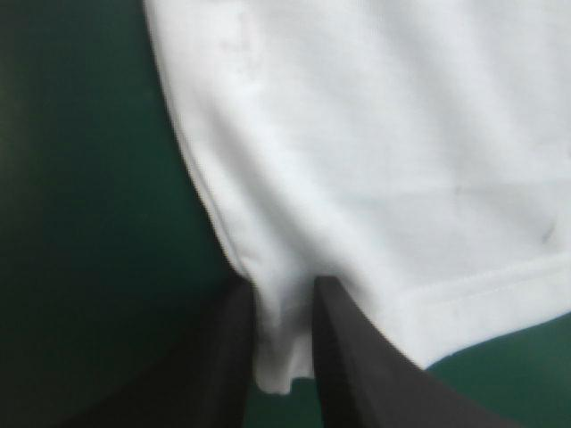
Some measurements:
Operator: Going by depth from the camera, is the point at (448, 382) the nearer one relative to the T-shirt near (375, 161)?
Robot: no
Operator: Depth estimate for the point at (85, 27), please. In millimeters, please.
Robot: Somewhere near 91 millimeters.
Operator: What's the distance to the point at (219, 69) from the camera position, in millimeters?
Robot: 97 millimeters.
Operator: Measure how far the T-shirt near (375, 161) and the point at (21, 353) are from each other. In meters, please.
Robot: roughly 0.100 meters
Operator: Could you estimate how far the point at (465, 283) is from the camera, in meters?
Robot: 0.137 meters.
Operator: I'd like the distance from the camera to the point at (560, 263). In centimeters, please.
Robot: Its depth is about 14.2 centimeters.
